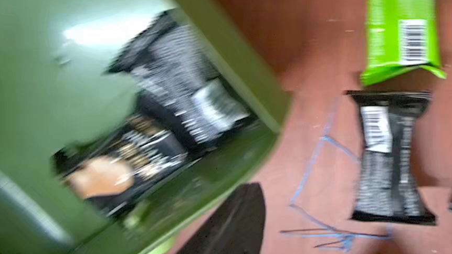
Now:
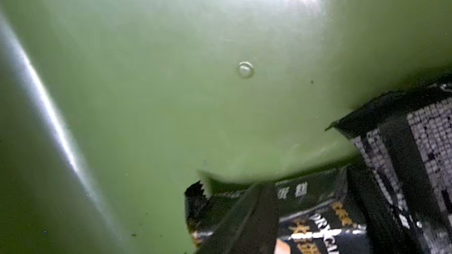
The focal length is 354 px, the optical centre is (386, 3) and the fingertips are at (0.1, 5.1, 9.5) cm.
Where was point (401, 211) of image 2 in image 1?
[173, 108]
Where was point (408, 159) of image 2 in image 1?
[161, 72]
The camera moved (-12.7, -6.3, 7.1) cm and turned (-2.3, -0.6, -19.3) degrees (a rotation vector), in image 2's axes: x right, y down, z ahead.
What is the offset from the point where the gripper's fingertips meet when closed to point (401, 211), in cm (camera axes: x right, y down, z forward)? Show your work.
Match in image 1: (173, 108)
Lens distortion: small
With the camera's turn undone = (173, 108) rotated by (2.3, 0.6, 19.3) degrees = (159, 18)
Parallax in x = 159 - 401 = -242 px
Pixels from centre = 159 - 386 = -227 px
Depth = (focal length * move right - pixels from centre * move ahead) / parallax = (354 * (-12.7) - (-227) * 7.1) / (-242) = (-4495.8 - (-1611.7)) / (-242) = -2884.1 / (-242) = 11.9 cm
Right of the camera ~ 0.5 cm
Down from the camera ~ 6.5 cm
From the fingertips = (right, down, depth) - fingertips = (0.5, 6.5, 11.9) - (0.1, 5.1, 9.5) = (0.4, 1.4, 2.4) cm
If I closed now, would that point be between the fingertips? no
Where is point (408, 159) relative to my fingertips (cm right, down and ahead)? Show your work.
Match in image 1: (161, 72)
Lens distortion: small
With the camera's turn undone = (161, 72) rotated by (2.3, 0.6, 19.3) degrees = (159, -19)
Parallax in x = 159 - 408 = -249 px
Pixels from centre = 159 - 386 = -227 px
Depth = (focal length * move right - pixels from centre * move ahead) / parallax = (354 * (-12.7) - (-227) * 7.1) / (-249) = (-4495.8 - (-1611.7)) / (-249) = -2884.1 / (-249) = 11.6 cm
Right of the camera ~ 0.7 cm
Down from the camera ~ 4.8 cm
From the fingertips = (right, down, depth) - fingertips = (0.7, 4.8, 11.6) - (0.1, 5.1, 9.5) = (0.6, -0.3, 2.1) cm
If I closed now, would that point be between the fingertips? no
